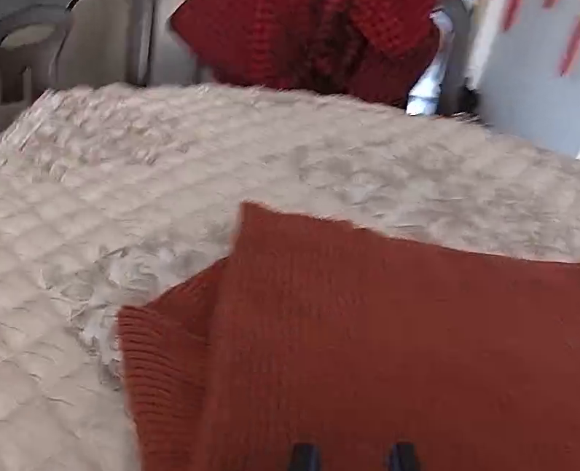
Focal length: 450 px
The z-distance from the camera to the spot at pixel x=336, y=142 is 38.6 cm.
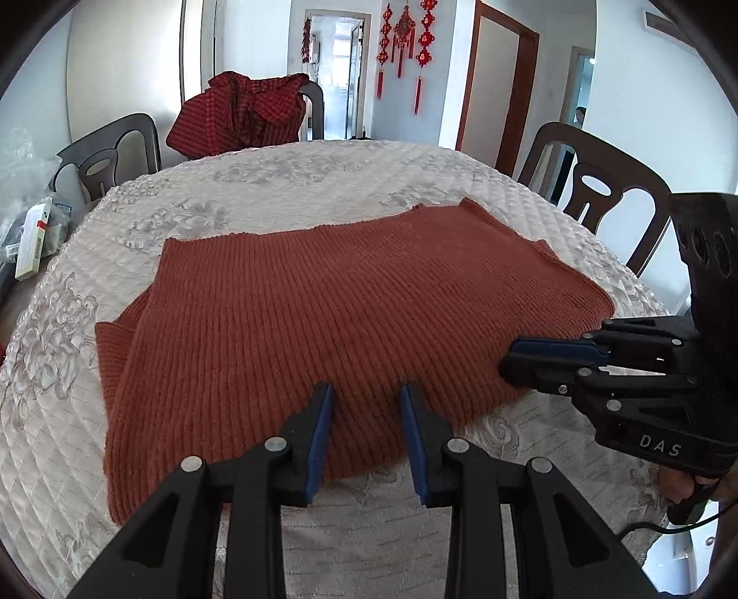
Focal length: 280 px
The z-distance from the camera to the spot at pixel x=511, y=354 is 13.5 cm.
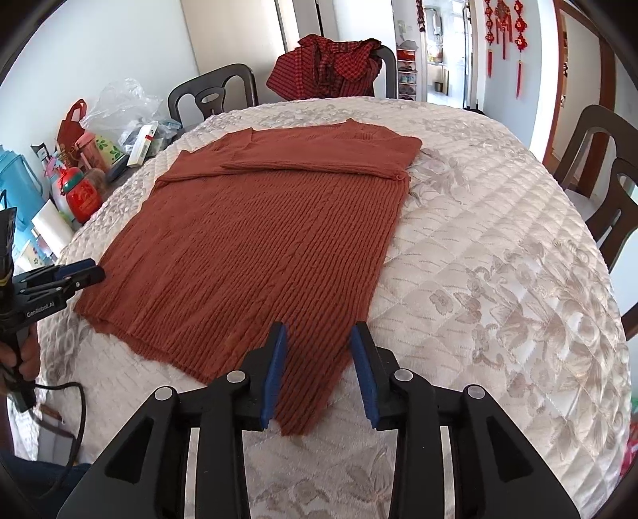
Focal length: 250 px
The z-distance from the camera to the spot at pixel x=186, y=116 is 80.0 cm.
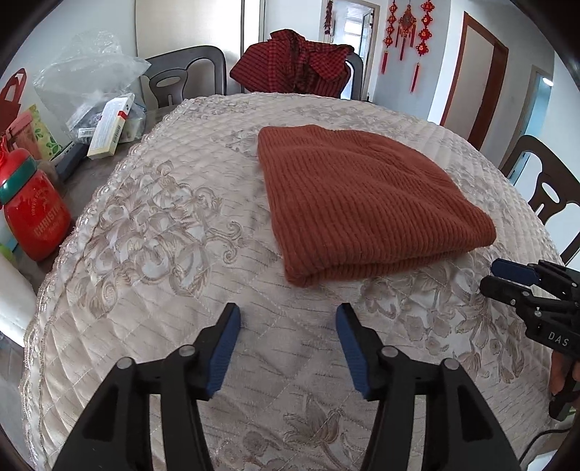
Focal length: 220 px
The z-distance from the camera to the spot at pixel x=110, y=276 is 13.2 cm.
